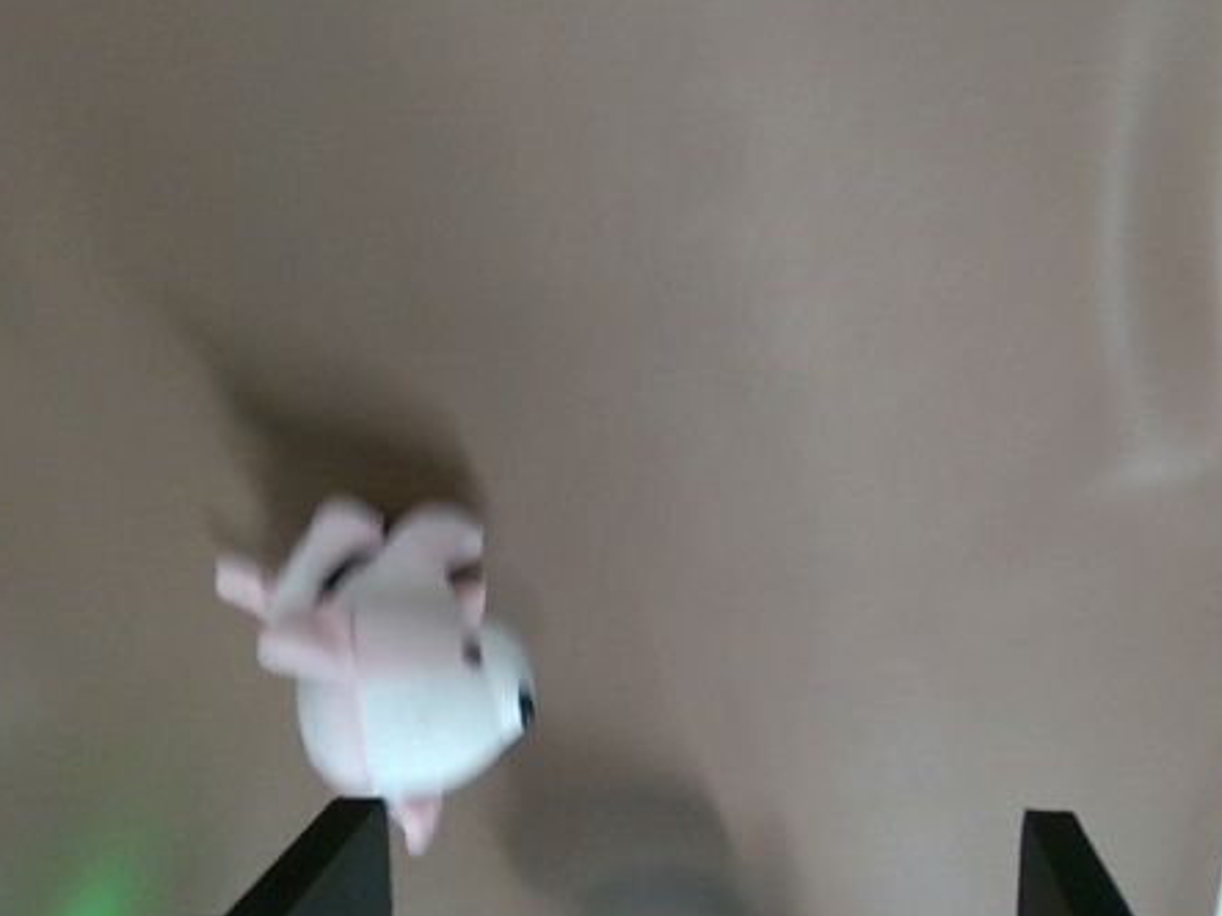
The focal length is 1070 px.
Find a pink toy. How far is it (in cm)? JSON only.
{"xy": [412, 685], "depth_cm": 49.4}
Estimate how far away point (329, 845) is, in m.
0.136
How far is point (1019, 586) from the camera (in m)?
0.716
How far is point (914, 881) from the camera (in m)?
0.941
